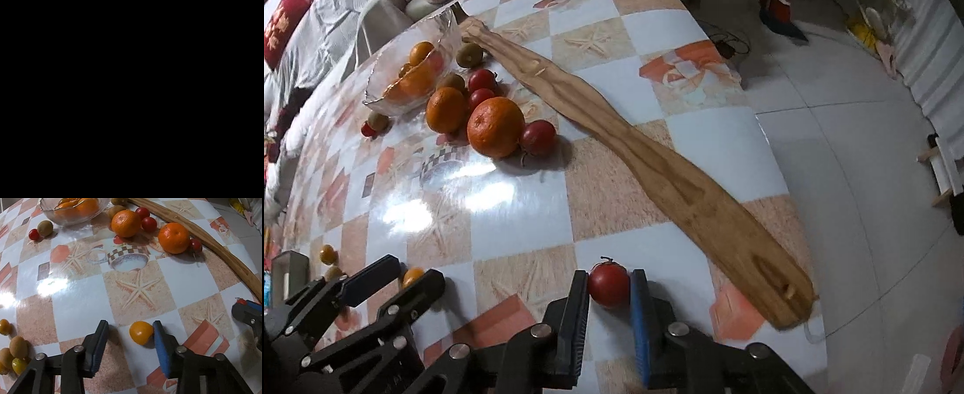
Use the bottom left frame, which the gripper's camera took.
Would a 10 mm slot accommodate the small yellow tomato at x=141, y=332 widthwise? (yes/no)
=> No
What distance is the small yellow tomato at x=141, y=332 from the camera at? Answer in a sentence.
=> Seen from the camera, the small yellow tomato at x=141, y=332 lies at a depth of 11.0 cm.
